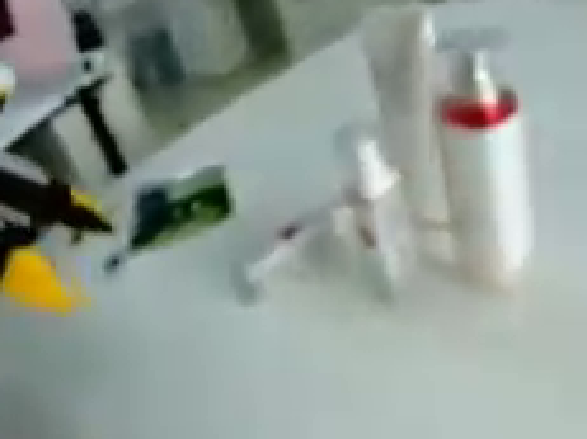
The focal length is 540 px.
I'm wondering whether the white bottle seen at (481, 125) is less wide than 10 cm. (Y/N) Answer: Y
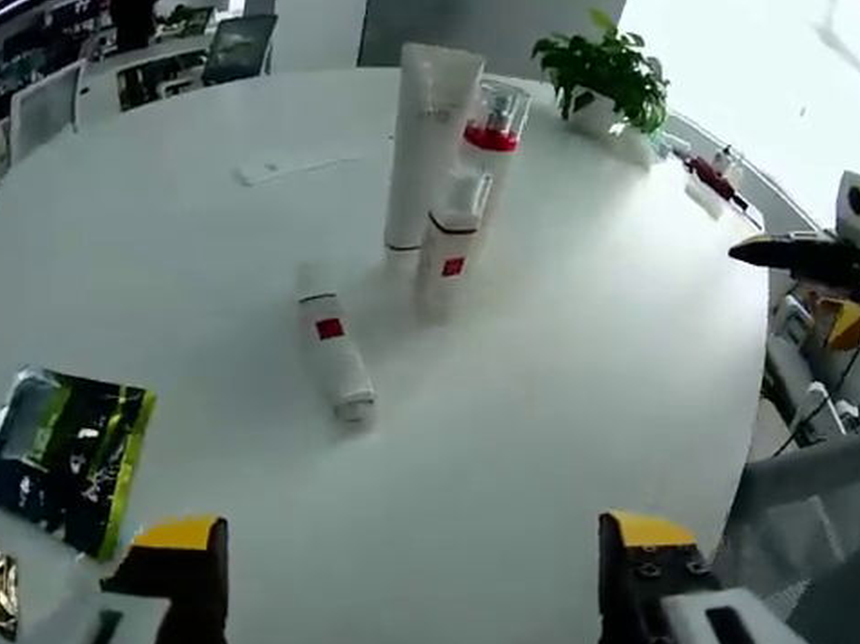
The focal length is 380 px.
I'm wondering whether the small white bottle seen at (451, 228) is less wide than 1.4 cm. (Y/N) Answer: N
